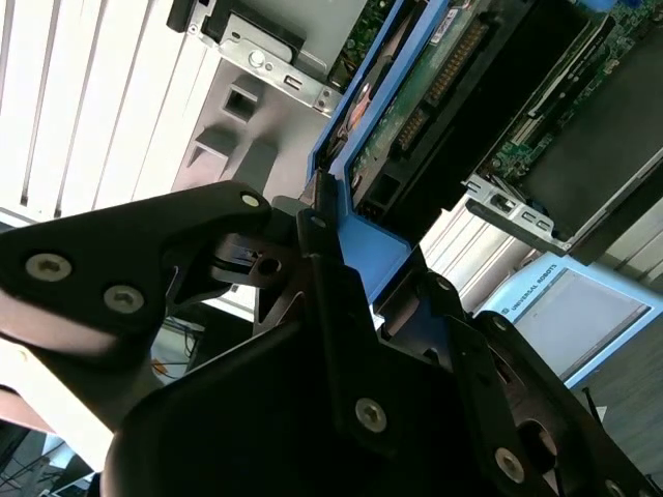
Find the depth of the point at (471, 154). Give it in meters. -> I'd say 0.122 m.
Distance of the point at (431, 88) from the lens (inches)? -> 4.7 in, roughly.
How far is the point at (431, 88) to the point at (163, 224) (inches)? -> roughly 3.3 in
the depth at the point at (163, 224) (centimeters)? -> Around 8.7 cm.
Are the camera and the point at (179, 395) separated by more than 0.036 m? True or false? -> true
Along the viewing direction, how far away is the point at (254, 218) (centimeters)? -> Estimated at 10.5 cm.
